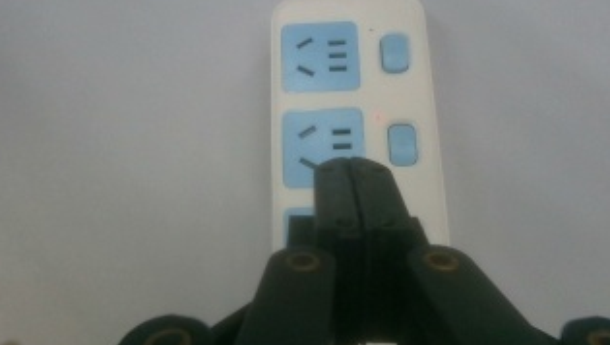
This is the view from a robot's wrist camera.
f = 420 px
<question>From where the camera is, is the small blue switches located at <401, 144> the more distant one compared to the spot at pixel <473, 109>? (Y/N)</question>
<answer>N</answer>
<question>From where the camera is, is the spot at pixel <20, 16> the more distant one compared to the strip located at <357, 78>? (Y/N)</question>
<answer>Y</answer>
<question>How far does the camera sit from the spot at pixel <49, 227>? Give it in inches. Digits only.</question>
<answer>8.1</answer>
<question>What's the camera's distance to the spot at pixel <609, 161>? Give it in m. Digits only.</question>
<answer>0.201</answer>
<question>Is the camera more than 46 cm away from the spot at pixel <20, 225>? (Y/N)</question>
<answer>N</answer>
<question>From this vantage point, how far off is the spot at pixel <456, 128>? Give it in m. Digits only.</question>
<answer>0.208</answer>
